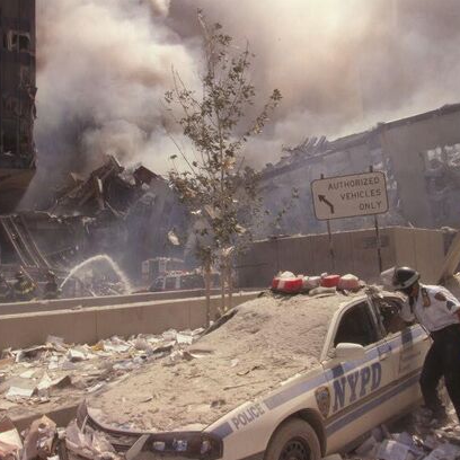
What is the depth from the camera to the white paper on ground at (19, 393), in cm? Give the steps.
Edge pixels: (6, 392), (33, 393)
Physical size across the view ≈ 30.8 cm
Apparent size = sqrt((33 - 6)^2 + (393 - 392)^2) = 27 px
Focal length ≈ 550 px
Distance = focal length * physical size / apparent size = 550 * 30.8 / 27 = 627.4 cm
